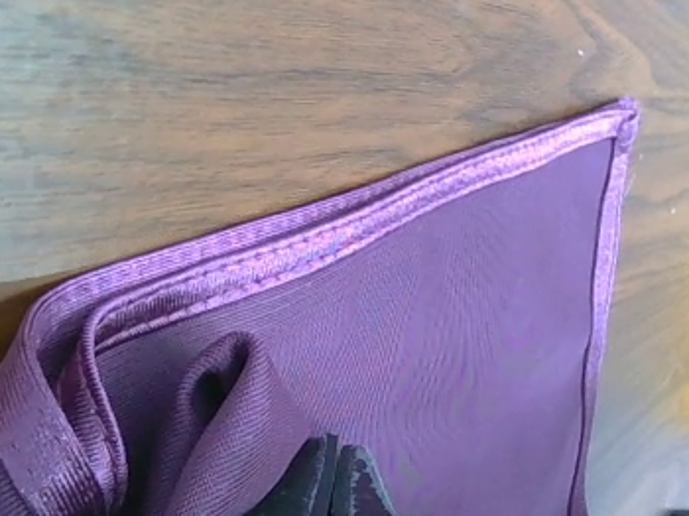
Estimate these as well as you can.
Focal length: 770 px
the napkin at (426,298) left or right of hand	right
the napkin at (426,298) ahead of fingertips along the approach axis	4 centimetres
